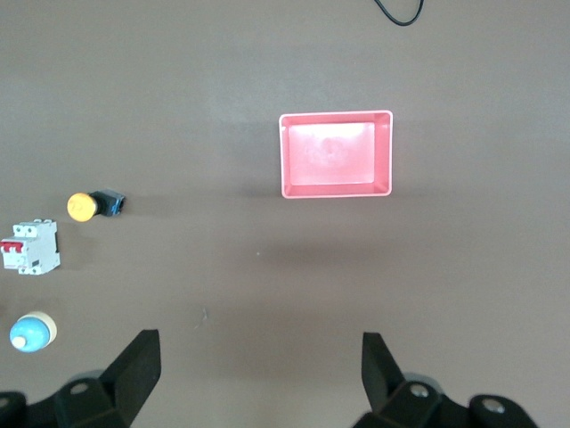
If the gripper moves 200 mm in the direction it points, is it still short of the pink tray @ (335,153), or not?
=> Yes.
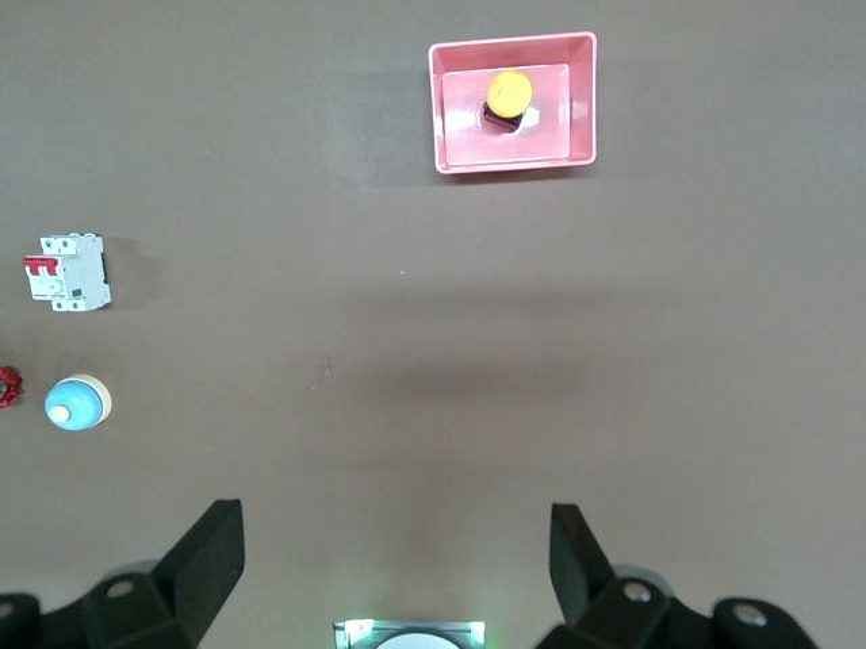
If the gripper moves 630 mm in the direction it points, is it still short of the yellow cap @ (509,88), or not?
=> No.
